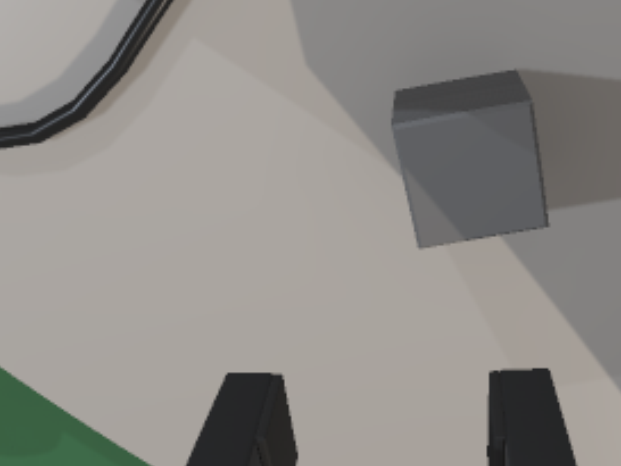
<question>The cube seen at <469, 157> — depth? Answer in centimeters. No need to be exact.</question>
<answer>Approx. 15 cm.</answer>
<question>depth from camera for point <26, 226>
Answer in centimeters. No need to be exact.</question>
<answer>Approx. 21 cm.</answer>
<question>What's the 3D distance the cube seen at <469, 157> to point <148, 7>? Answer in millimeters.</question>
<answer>Approx. 85 mm.</answer>
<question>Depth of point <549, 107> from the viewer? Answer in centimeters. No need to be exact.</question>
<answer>Approx. 18 cm.</answer>
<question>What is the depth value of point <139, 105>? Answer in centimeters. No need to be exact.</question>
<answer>Approx. 19 cm.</answer>
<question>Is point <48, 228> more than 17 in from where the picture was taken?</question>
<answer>Nope.</answer>
